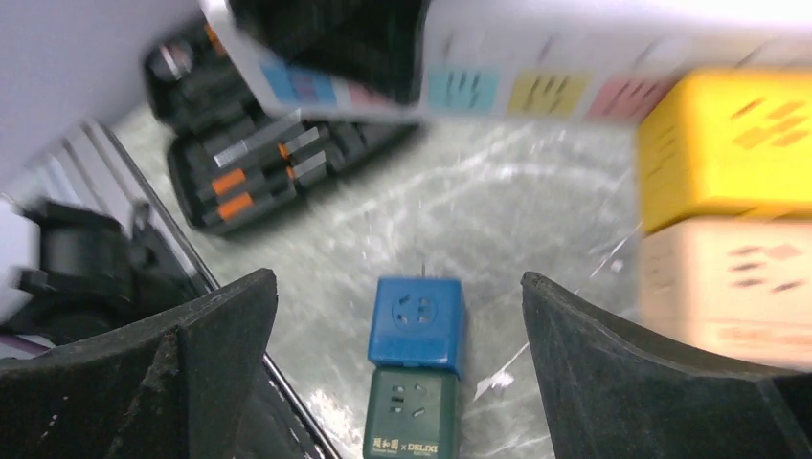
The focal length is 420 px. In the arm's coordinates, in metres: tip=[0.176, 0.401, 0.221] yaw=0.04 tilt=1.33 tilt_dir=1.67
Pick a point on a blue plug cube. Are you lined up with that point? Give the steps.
Blue plug cube: at (418, 317)
Where the gripper would land, going straight down: (453, 344)
Gap right in the picture ≈ -0.022 m
Gap up in the picture ≈ 0.019 m
Picture right, in the arm's axes = (cos(yaw), sin(yaw)) = (cos(0.04), sin(0.04)) = (0.999, 0.040)
Picture up, in the arm's axes = (-sin(yaw), cos(yaw)) = (-0.040, 0.999)
Move = gap right · picture right + gap up · picture up = -0.022 · (0.999, 0.040) + 0.019 · (-0.040, 0.999) = (-0.023, 0.018) m
Target = tip + move = (0.176, 0.401) + (-0.023, 0.018) = (0.153, 0.419) m
Distance to move = √((-0.023)² + 0.018²) = 0.029 m
Lined up (within 0.02 m)? 0.029 ≥ 0.02, so no
